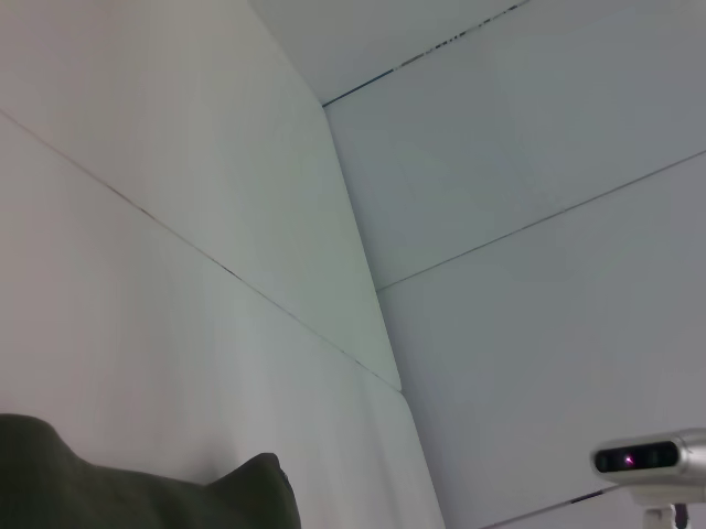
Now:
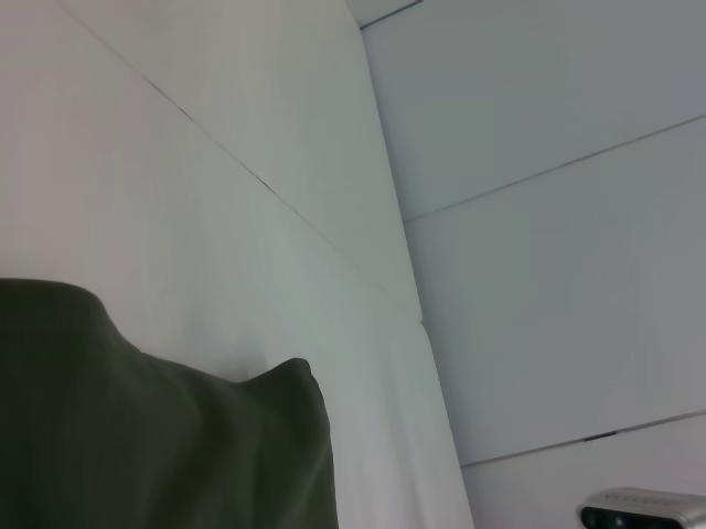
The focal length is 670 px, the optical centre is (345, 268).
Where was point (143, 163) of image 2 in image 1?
[102, 270]
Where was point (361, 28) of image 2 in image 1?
[323, 105]
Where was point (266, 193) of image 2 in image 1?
[231, 281]
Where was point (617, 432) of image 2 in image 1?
[603, 492]
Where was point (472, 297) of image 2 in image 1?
[449, 361]
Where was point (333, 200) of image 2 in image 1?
[302, 278]
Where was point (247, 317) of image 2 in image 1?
[213, 412]
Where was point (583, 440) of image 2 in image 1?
[569, 502]
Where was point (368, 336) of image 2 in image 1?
[344, 413]
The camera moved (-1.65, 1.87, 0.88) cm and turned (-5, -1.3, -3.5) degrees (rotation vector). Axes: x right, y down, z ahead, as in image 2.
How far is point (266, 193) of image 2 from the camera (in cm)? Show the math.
Match in image 1: (231, 281)
Lens distortion: small
With the camera's turn undone = (231, 281) rotated by (5, 1.3, 3.5) degrees = (248, 216)
Shift in y = 216 − 193 = 23 px
Pixels from centre = 216 − 268 = -52 px
Depth = (focal length × move down − pixels from centre × move ahead) / shift = (670 × 1.87 − (-52) × 0.88) / 23 = (1252.9 − (-45.76)) / 23 = 1298.66 / 23 = 56.5 cm
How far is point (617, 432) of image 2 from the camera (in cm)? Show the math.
Match in image 1: (603, 492)
Lens distortion: small
With the camera's turn undone = (603, 492) rotated by (5, 1.3, 3.5) degrees = (601, 446)
Shift in x = 601 − 617 = -16 px
Pixels from centre = 601 − 345 = 256 px
Depth = (focal length × move right − pixels from centre × move ahead) / shift = (670 × (-1.65) − 256 × 0.88) / (-16) = (-1105.5 − 225.28) / (-16) = -1330.78 / (-16) = 83.2 cm
